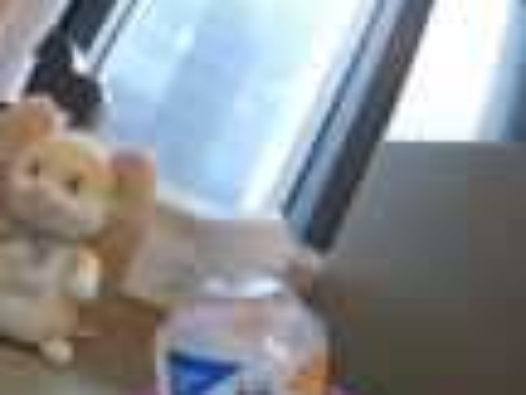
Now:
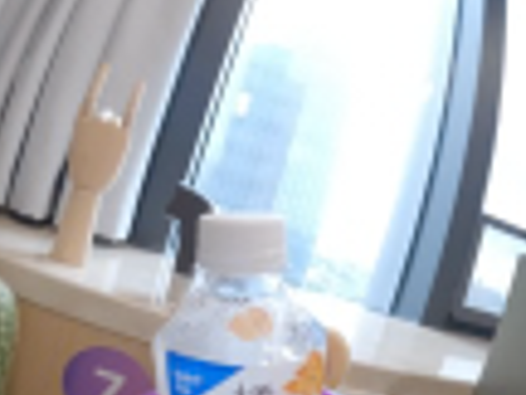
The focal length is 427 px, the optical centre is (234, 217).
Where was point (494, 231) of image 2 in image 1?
hidden
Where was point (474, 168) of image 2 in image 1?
[377, 102]
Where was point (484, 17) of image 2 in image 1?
out of view
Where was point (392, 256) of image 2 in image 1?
[281, 174]
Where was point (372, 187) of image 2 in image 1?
[270, 104]
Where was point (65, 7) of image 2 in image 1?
out of view
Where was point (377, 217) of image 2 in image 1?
[271, 133]
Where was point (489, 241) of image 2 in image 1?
hidden
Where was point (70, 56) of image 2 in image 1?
out of view
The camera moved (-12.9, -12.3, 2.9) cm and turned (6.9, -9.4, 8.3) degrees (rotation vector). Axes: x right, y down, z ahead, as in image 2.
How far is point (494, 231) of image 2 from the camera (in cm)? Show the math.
Same point in image 1: hidden, so can't triangulate
Estimated depth ≈ 112.7 cm
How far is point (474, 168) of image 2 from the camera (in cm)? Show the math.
Same point in image 1: (377, 102)
Lens distortion: too large to triangulate
Estimated depth ≈ 105.3 cm
